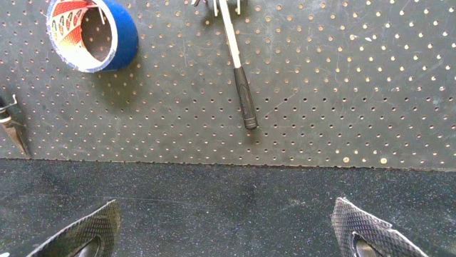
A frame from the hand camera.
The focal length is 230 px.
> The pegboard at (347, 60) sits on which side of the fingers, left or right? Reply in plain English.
Relative to my fingers, the pegboard at (347, 60) is on my right.
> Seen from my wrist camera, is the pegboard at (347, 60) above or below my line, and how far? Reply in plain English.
From the hand camera's perspective, the pegboard at (347, 60) is offset from the gripper centerline by 0.5 inches up.
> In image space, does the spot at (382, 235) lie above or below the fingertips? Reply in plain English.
The spot at (382, 235) appears below the fingertips in the photo.
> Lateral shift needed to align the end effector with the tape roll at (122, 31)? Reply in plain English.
For the fingers to line up with the tape roll at (122, 31), the hand should shift 5.3 inches to the left.
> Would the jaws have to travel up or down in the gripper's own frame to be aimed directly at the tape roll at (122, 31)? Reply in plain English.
In the gripper frame, pointing straight at the tape roll at (122, 31) requires the gripper to move up.
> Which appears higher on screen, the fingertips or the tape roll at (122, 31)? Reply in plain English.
The tape roll at (122, 31) is higher in the picture.
